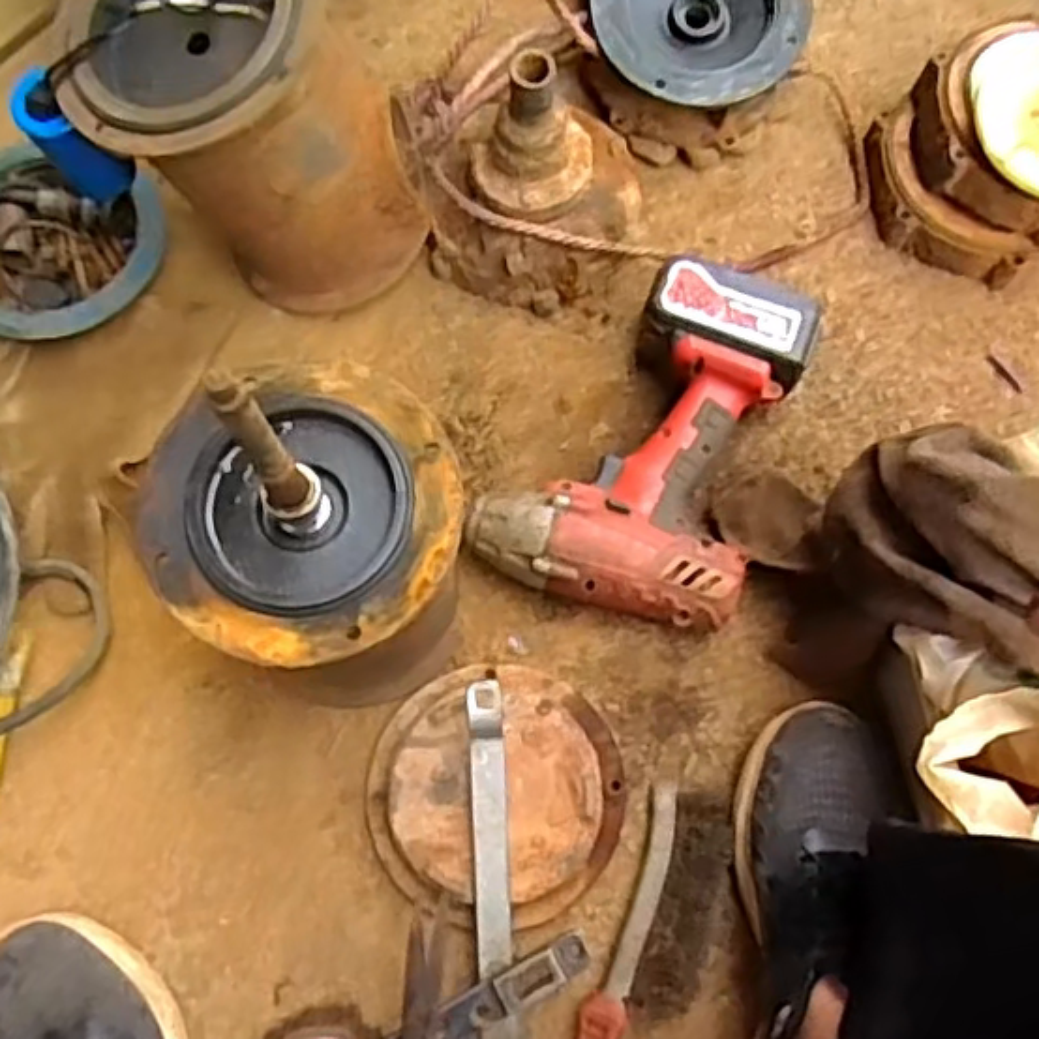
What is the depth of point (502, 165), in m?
0.608
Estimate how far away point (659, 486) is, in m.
0.622
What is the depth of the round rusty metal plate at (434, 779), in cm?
62.5
